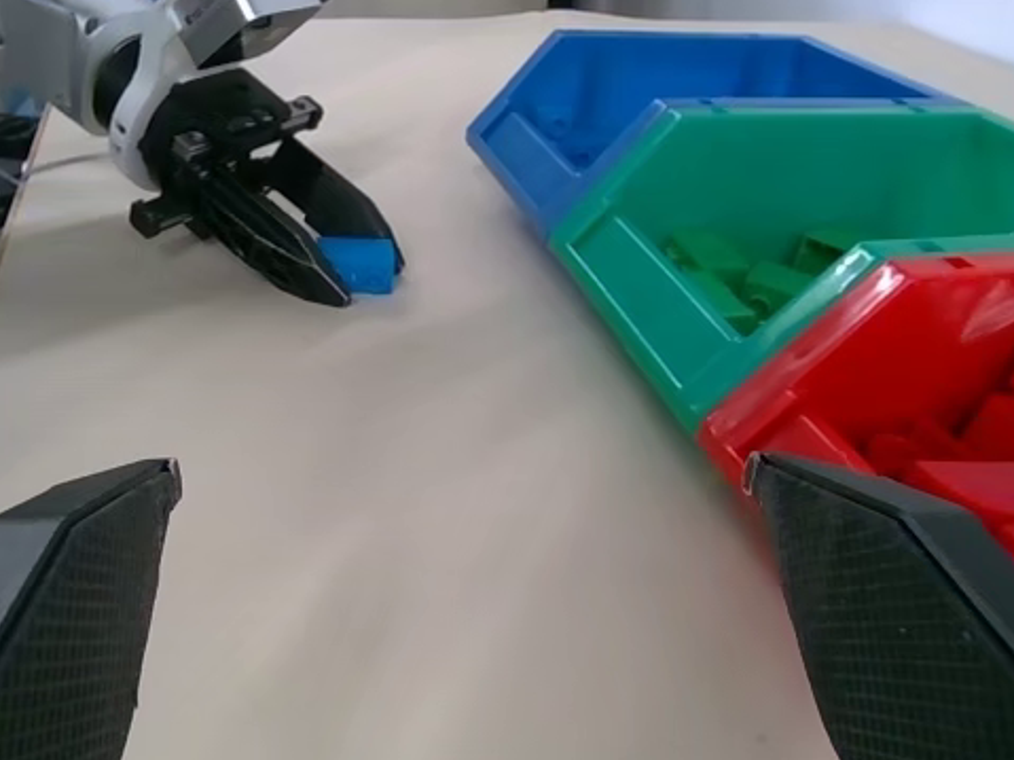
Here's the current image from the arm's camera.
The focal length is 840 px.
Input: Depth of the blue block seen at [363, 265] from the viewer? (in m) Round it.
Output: about 0.33 m
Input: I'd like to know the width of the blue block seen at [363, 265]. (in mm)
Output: about 25 mm
